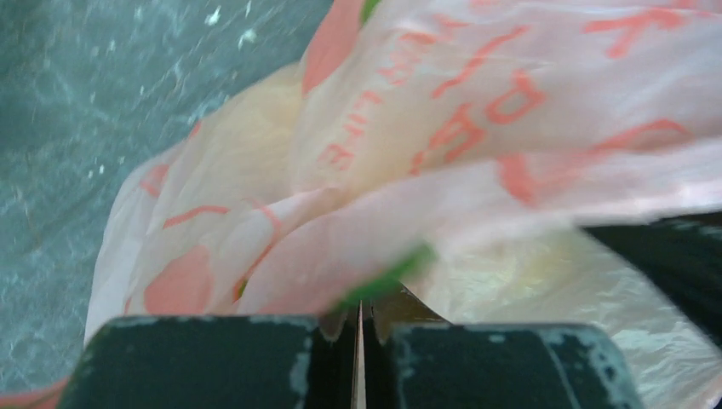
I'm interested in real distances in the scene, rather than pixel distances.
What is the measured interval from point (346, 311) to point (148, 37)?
0.774ft

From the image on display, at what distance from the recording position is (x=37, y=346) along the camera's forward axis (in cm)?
22.7

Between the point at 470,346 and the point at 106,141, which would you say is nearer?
the point at 470,346

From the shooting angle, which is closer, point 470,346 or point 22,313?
point 470,346

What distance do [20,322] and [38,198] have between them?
78 millimetres

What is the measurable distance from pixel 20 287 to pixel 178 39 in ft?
0.598

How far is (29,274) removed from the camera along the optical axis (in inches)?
8.91

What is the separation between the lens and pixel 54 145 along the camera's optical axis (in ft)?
0.742

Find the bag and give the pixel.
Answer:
[477, 127]

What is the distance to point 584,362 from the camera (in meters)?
0.031

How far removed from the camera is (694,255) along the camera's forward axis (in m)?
0.118

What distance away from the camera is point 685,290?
0.129m

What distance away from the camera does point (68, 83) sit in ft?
0.742

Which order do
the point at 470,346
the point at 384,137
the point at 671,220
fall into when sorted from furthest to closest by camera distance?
the point at 384,137 > the point at 671,220 > the point at 470,346

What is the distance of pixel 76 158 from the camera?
0.745 ft

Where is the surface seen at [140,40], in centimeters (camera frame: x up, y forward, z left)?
(10.4, 22.8, 14.2)

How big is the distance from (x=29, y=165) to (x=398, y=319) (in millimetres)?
266

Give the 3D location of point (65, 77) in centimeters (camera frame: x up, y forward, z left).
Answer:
(7.9, 22.6, 18.7)
